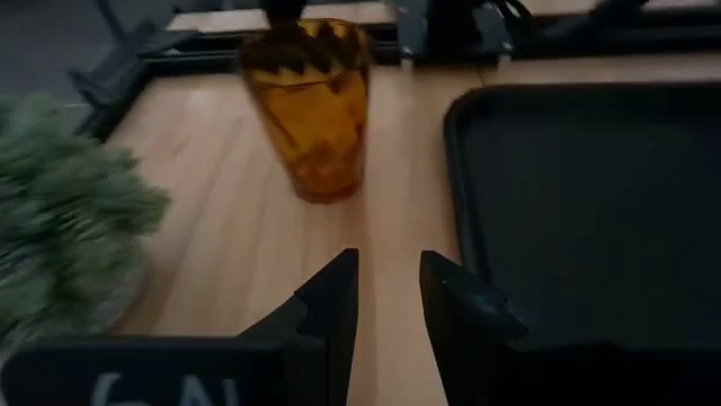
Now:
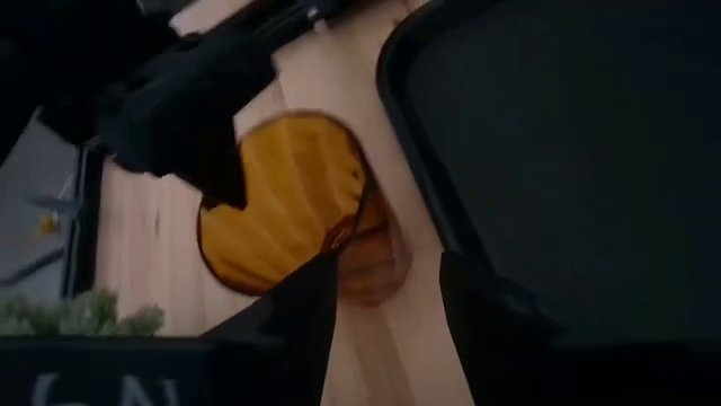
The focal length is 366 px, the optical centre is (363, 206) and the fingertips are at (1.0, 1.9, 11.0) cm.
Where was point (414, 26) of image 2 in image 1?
[491, 95]
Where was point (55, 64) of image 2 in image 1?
out of view
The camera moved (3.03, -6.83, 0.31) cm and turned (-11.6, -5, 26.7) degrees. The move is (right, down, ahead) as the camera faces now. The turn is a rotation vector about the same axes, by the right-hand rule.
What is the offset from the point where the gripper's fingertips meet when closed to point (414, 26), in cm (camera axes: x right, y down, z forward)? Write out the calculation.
In image 1: (491, 95)
Lens distortion: small
With the camera's turn undone = (491, 95) rotated by (11.6, 5, -26.7) degrees = (451, -57)
Shift in y = -57 − 26 = -83 px
Pixels from centre = -57 − 206 = -263 px
Depth = (focal length × move down − pixels from centre × move ahead) ÷ shift = (366 × (-6.83) − (-263) × 0.31) ÷ (-83) = (-2499.78 − (-81.53)) ÷ (-83) = -2418.25 ÷ (-83) = 29.1 cm
Right of the camera = (x − centre x) × depth ÷ focal length = (414 − 363) × 29.1 ÷ 366 = 4.1 cm
Down from the camera = (y − centre y) × depth ÷ focal length = (26 − 206) × 29.1 ÷ 366 = -14.3 cm
Offset = (right, down, depth) − fingertips = (4.1, -14.3, 29.1) − (1.0, 1.9, 11.0) = (3.1, -16.2, 18.1) cm
If I closed now, would that point be between the fingertips? no
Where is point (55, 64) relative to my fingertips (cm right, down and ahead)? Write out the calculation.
In image 1: out of view, so can't triangulate
Depth ≈ 13.6 cm
Right of the camera ≈ -11.6 cm
Down from the camera ≈ -5.3 cm
Offset = (right, down, depth) − fingertips = (-11.6, -5.3, 13.6) − (1.0, 1.9, 11.0) = (-12.6, -7.2, 2.6) cm
If I closed now, would that point be between the fingertips? no
